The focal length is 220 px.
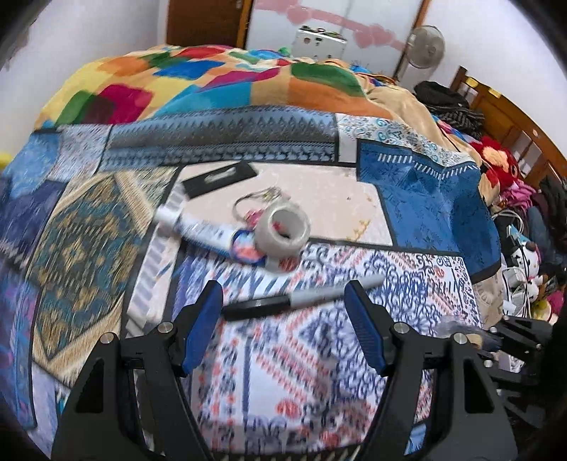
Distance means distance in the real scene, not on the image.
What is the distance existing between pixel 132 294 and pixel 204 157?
0.221 metres

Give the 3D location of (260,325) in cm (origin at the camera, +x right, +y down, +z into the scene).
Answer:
(-1.5, 6.4, 13.3)

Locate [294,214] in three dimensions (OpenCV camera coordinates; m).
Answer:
(0.008, -0.010, 0.155)

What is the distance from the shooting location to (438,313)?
158 mm

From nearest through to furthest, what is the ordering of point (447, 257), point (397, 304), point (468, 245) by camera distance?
point (397, 304), point (447, 257), point (468, 245)

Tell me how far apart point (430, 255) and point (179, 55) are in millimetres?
780

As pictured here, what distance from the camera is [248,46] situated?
132.5 cm

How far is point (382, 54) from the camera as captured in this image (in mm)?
1391

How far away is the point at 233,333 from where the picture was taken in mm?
126

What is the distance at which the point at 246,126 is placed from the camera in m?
0.273

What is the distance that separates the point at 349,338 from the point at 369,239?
0.096m

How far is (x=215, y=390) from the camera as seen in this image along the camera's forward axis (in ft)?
0.332

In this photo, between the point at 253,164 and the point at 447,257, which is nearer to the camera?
the point at 447,257

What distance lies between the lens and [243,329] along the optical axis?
0.424ft

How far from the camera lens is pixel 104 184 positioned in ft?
0.583

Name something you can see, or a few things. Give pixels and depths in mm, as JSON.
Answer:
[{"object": "marker", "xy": [301, 301], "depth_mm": 143}]

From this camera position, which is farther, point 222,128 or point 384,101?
point 384,101

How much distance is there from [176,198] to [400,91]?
66.3 centimetres
